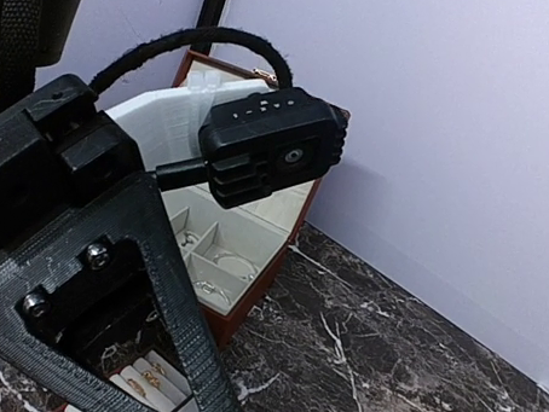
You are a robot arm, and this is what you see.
(1) From the camera's point of view, is the spot at pixel [211, 146] or the spot at pixel [369, 198] farther away?
Solution: Probably the spot at pixel [369, 198].
(2) Say the depth of the spot at pixel [363, 122].
Solution: Somewhere near 635 millimeters.
(3) is the spot at pixel [225, 319] more distant from the lens than the spot at pixel [363, 36]
Yes or no?
Solution: no
(4) Using depth, how far is the spot at pixel [369, 198] from the spot at pixel [363, 36]?
Solution: Straight line: 259 millimeters.
